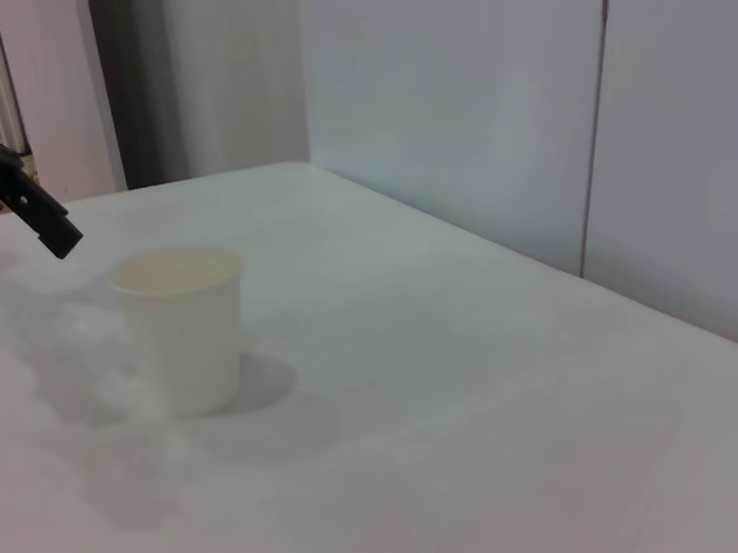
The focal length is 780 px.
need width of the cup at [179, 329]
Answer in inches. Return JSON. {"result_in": 2.4}
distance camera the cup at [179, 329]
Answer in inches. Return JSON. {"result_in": 16.2}
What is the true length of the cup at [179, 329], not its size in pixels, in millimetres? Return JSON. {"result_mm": 97}
